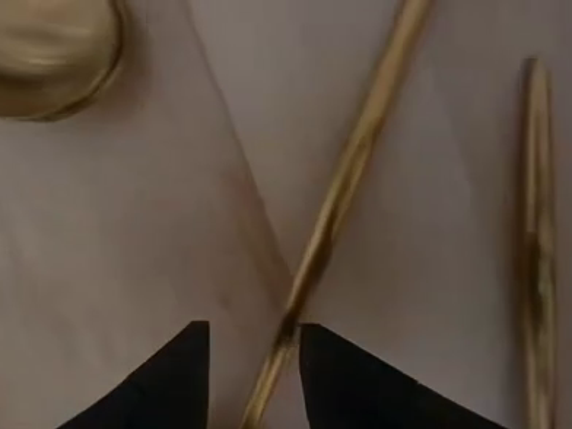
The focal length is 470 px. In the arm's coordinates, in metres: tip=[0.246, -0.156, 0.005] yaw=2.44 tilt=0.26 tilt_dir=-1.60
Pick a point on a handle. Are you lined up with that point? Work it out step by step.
Handle: pixel (539, 250)
Where the gripper would land: (267, 331)
Offset right in the picture ≈ 0.064 m
Offset up in the picture ≈ 0.022 m
Picture right, in the arm's axes = (cos(yaw), sin(yaw)) = (cos(2.44), sin(2.44)) = (-0.764, 0.645)
Picture up, in the arm's axes = (-sin(yaw), cos(yaw)) = (-0.645, -0.764)
Move = offset right · picture right + offset up · picture up = 0.064 · (-0.764, 0.645) + 0.022 · (-0.645, -0.764) = (-0.063, 0.024) m
New position = tip + move = (0.246, -0.156) + (-0.063, 0.024) = (0.183, -0.132) m
Length of the move = √((-0.063)² + 0.024²) = 0.067 m
Lined up (within 0.02 m)? 0.067 ≥ 0.02, so no
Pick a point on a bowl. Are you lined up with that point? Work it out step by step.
Bowl: pixel (34, 53)
Where the gripper would land: (267, 331)
Offset right in the picture ≈ -0.046 m
Offset up in the picture ≈ 0.065 m
Picture right, in the arm's axes = (cos(yaw), sin(yaw)) = (cos(2.44), sin(2.44)) = (-0.764, 0.645)
Picture up, in the arm's axes = (-sin(yaw), cos(yaw)) = (-0.645, -0.764)
Move = offset right · picture right + offset up · picture up = -0.046 · (-0.764, 0.645) + 0.065 · (-0.645, -0.764) = (-0.007, -0.079) m
New position = tip + move = (0.246, -0.156) + (-0.007, -0.079) = (0.239, -0.235) m
Length of the move = √((-0.007)² + (-0.079)²) = 0.079 m
Lined up (within 0.02 m)? 0.079 ≥ 0.02, so no
